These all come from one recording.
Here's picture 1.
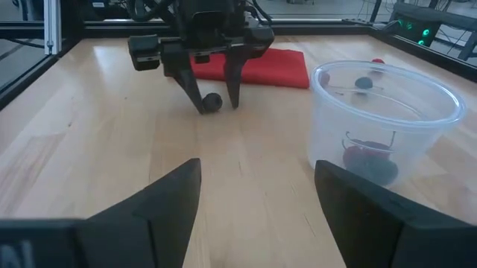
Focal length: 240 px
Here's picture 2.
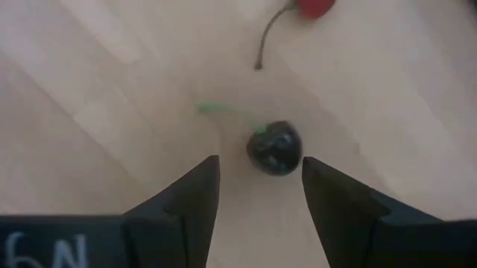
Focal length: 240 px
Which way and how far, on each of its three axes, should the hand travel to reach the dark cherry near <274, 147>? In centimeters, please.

Right: 0.6 centimeters / up: 0.9 centimeters / forward: 1.1 centimeters

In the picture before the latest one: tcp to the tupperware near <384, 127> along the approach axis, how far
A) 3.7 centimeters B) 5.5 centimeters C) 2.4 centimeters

B) 5.5 centimeters

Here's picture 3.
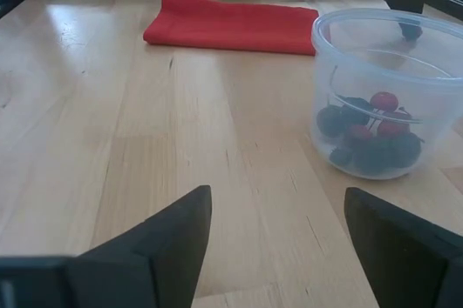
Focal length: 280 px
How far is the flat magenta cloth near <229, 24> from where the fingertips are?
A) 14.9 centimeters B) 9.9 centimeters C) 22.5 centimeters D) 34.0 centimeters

D) 34.0 centimeters

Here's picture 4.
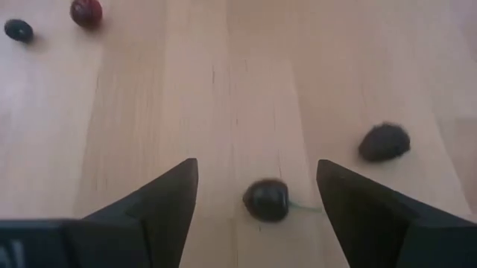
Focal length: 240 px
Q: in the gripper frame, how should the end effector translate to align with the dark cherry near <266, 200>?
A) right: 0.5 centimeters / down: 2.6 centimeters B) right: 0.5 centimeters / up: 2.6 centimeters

A) right: 0.5 centimeters / down: 2.6 centimeters

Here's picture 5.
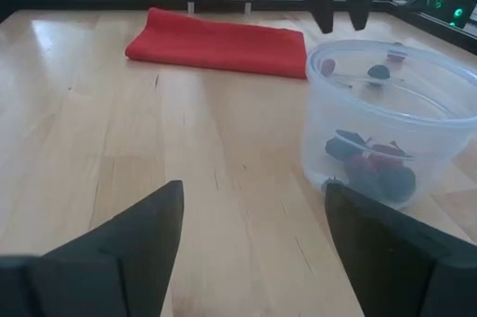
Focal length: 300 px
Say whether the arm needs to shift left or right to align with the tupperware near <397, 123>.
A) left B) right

B) right

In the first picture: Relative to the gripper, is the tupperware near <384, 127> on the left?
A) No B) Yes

A) No

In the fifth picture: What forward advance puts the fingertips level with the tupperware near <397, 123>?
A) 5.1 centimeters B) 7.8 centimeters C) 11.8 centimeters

A) 5.1 centimeters

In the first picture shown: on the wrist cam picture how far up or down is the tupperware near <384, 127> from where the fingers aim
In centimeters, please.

Up: 0.5 centimeters

